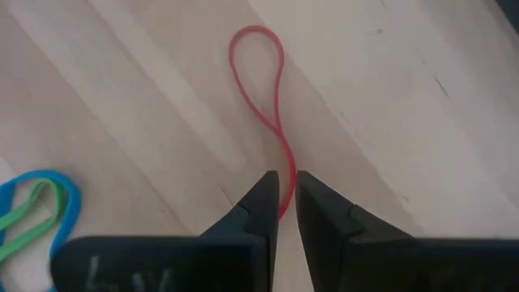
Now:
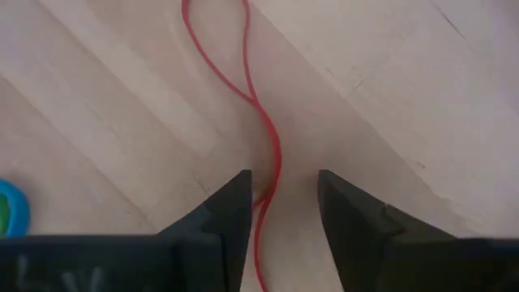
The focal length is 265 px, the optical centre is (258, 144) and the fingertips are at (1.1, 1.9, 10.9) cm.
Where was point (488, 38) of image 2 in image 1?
[469, 101]
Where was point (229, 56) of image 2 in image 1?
[262, 92]
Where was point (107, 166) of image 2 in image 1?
[149, 171]
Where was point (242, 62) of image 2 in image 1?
[272, 98]
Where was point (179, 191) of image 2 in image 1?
[207, 195]
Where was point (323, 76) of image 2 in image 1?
[337, 118]
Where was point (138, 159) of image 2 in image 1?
[176, 167]
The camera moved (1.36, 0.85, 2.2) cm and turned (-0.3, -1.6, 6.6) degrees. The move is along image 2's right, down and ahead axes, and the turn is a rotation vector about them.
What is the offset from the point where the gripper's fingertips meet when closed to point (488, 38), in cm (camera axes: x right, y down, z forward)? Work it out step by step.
Match in image 1: (469, 101)
Lens distortion: small
Corrected for the turn = (469, 101) rotated by (0.3, 1.6, -6.6) degrees = (475, 74)
Shift in y = 74 - 38 = 36 px
Pixels from centre = 74 - 144 = -70 px
Depth = (focal length · move down - pixels from centre · move ahead) / shift = (265 · 0.85 - (-70) · 2.2) / 36 = (225.25 - (-154)) / 36 = 379.25 / 36 = 10.5 cm
Right of the camera = (x - centre x) · depth / focal length = (488 - 258) · 10.5 / 265 = 9.1 cm
Down from the camera = (y - centre y) · depth / focal length = (38 - 144) · 10.5 / 265 = -4.2 cm
From the fingertips = (right, down, depth) - fingertips = (9.1, -4.2, 10.5) - (1.1, 1.9, 10.9) = (8.0, -6.1, -0.4) cm
Between the fingers? no
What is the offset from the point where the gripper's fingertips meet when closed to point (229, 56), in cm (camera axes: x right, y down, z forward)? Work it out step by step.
Match in image 1: (262, 92)
Lens distortion: small
Corrected for the turn = (262, 92) rotated by (0.3, 1.6, -6.6) degrees = (263, 90)
Shift in x = 263 - 229 = 34 px
Pixels from centre = 263 - 258 = 5 px
Depth = (focal length · move right - pixels from centre · move ahead) / shift = (265 · 1.36 - 5 · 2.2) / 34 = (360.4 - 11) / 34 = 349.4 / 34 = 10.3 cm
Right of the camera = (x - centre x) · depth / focal length = (229 - 258) · 10.3 / 265 = -1.1 cm
Down from the camera = (y - centre y) · depth / focal length = (56 - 144) · 10.3 / 265 = -3.4 cm
From the fingertips = (right, down, depth) - fingertips = (-1.1, -3.4, 10.3) - (1.1, 1.9, 10.9) = (-2.2, -5.3, -0.6) cm
Between the fingers? no
